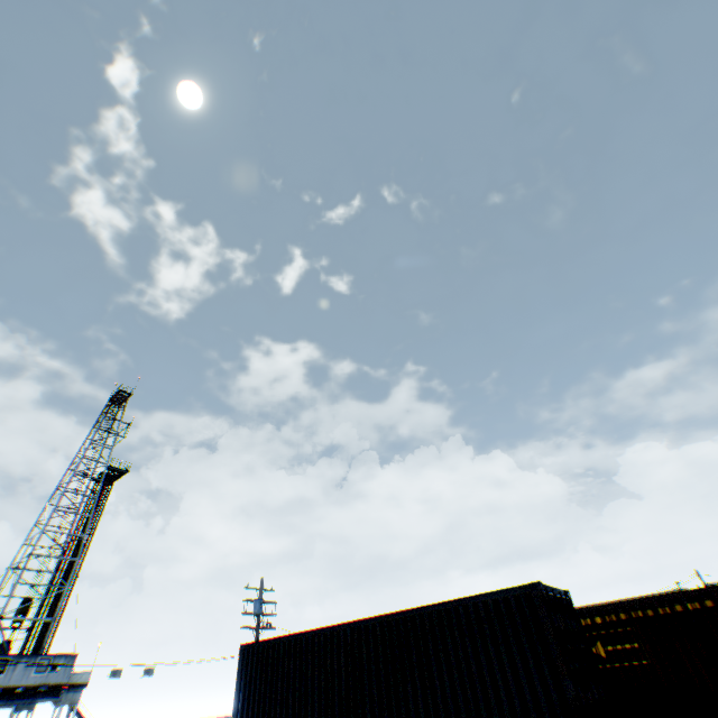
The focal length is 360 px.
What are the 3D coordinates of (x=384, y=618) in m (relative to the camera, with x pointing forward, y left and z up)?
(11.23, -0.79, -8.13)

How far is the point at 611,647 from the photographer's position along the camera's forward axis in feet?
43.4

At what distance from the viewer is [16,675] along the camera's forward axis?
1024 inches

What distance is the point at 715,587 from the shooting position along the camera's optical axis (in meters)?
12.3

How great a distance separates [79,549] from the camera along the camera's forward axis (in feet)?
125

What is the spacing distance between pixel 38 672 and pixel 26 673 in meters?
0.76

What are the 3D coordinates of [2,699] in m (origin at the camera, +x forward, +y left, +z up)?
(28.62, 28.40, -27.15)

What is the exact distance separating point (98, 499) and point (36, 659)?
14.3m

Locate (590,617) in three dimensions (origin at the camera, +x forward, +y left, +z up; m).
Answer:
(13.99, -9.03, -10.08)

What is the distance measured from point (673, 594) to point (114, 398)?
2142 inches

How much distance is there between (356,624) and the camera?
11.7 meters

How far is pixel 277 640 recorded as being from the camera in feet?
44.0

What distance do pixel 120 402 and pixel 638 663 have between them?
175ft

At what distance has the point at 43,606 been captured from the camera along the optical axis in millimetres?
34281

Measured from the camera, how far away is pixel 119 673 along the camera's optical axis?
30.0m

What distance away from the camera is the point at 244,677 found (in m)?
13.6
